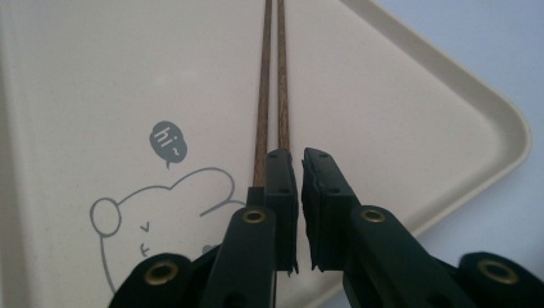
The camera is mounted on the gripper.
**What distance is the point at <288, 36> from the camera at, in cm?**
~21.0 cm

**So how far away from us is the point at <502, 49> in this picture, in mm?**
~205 mm

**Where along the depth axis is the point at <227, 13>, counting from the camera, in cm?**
~22.6 cm

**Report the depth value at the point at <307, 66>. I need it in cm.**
~19.3 cm

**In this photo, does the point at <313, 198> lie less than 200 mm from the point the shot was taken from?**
yes

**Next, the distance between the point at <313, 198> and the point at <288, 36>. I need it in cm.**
~16.3 cm

